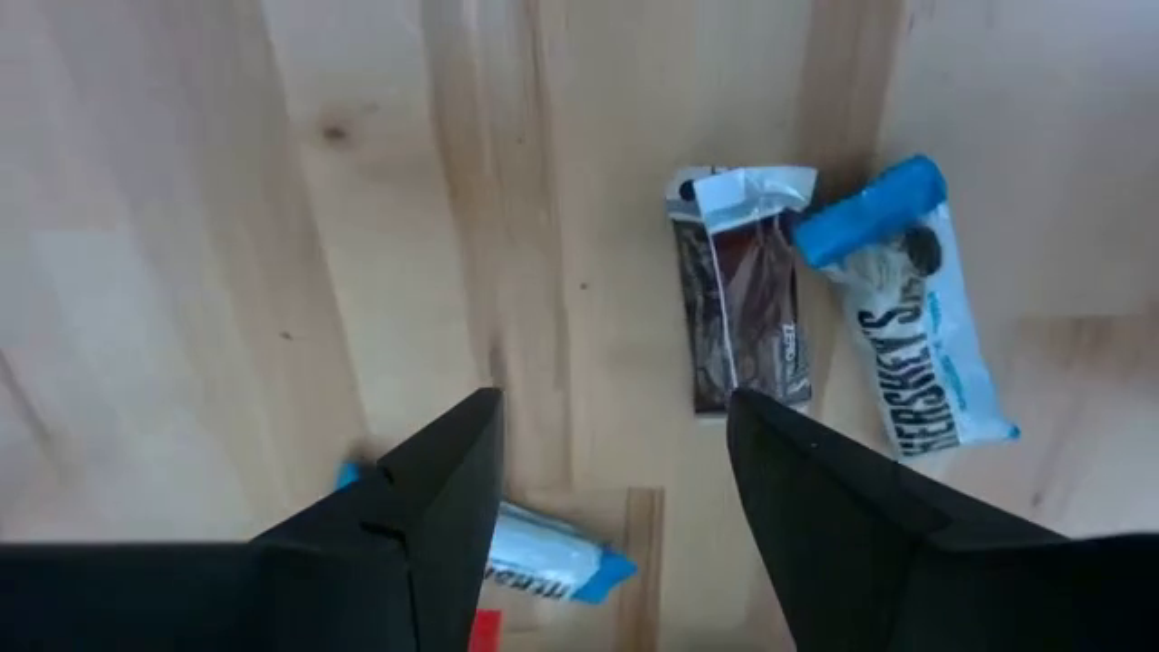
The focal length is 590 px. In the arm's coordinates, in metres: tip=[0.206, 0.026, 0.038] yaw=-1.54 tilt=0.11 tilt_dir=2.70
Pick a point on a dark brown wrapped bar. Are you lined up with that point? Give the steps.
Dark brown wrapped bar: at (741, 314)
Spot straight below the gripper: (627, 311)
Error right in the image ≈ 0.025 m
Error up in the image ≈ 0.007 m
Image right, in the arm's axes = (cos(yaw), sin(yaw)) = (cos(-1.54), sin(-1.54)) = (0.031, -1.000)
Image up, in the arm's axes = (-sin(yaw), cos(yaw)) = (1.000, 0.031)
Move = error right * image right + error up * image up = 0.025 * (0.031, -1.000) + 0.007 * (1.000, 0.031) = (0.008, -0.025) m
Goal = tip + move = (0.206, 0.026) + (0.008, -0.025) = (0.214, 0.001) m
Distance to move = sqrt(0.008^2 + (-0.025)^2) = 0.026 m
Lined up (within 0.02 m)? 0.026 >= 0.02, so no
